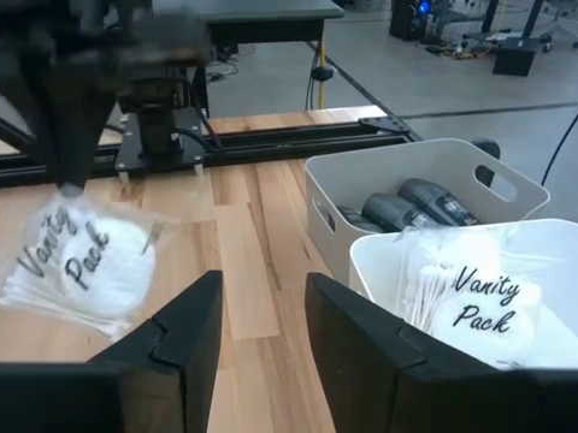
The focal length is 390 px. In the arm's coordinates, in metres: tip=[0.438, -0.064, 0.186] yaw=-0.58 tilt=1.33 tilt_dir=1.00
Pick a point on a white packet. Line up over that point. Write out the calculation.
White packet: at (470, 283)
Going straight down, the gripper lands: below the image
Error right in the image: about 0.150 m
Error up in the image: about 0.121 m
Image right, in the arm's axes = (cos(yaw), sin(yaw)) = (cos(-0.58), sin(-0.58)) = (0.836, -0.548)
Image up, in the arm's axes = (-sin(yaw), cos(yaw)) = (0.548, 0.836)
Move = error right * image right + error up * image up = 0.150 * (0.836, -0.548) + 0.121 * (0.548, 0.836) = (0.192, 0.019) m
New position = tip + move = (0.438, -0.064) + (0.192, 0.019) = (0.630, -0.045) m
Distance to move = sqrt(0.192^2 + 0.019^2) = 0.193 m
Lined up already (within 0.02 m)? 0.193 >= 0.02, so no
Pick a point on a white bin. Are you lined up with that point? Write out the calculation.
White bin: at (349, 175)
Going straight down, the gripper lands: below the image
Error right in the image: about 0.109 m
Error up in the image: about 0.299 m
Image right, in the arm's axes = (cos(yaw), sin(yaw)) = (cos(-0.58), sin(-0.58)) = (0.836, -0.548)
Image up, in the arm's axes = (-sin(yaw), cos(yaw)) = (0.548, 0.836)
Move = error right * image right + error up * image up = 0.109 * (0.836, -0.548) + 0.299 * (0.548, 0.836) = (0.255, 0.190) m
New position = tip + move = (0.438, -0.064) + (0.255, 0.190) = (0.693, 0.126) m
Distance to move = sqrt(0.255^2 + 0.190^2) = 0.318 m
Lined up (within 0.02 m)? 0.318 >= 0.02, so no
